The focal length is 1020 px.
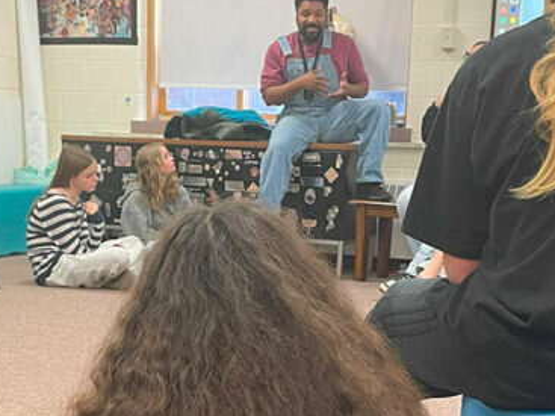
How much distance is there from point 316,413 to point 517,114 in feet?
2.87

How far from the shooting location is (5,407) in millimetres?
2890

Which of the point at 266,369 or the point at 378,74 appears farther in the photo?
the point at 378,74

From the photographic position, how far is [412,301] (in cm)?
183

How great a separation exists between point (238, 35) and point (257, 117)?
728 millimetres

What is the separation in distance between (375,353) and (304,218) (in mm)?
4610

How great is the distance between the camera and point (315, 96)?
18.5 ft

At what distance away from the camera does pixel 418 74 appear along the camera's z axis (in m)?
6.11

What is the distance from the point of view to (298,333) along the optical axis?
881mm

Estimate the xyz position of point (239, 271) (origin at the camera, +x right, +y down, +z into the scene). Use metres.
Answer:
(-0.03, 0.06, 0.89)

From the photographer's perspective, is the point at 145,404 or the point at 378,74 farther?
the point at 378,74

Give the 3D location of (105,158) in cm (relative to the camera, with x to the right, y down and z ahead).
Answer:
(-100, -29, 594)

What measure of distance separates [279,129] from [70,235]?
126 centimetres

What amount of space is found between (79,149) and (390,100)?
203 cm

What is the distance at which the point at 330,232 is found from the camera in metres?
5.56

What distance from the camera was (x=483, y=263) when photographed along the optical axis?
1671 mm

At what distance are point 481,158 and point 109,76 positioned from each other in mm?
5591

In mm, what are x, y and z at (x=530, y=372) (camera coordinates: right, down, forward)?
(382, 250, 1554)

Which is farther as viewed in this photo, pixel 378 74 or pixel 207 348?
pixel 378 74

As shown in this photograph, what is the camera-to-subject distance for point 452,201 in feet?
5.53

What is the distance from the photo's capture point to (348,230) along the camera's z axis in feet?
18.2
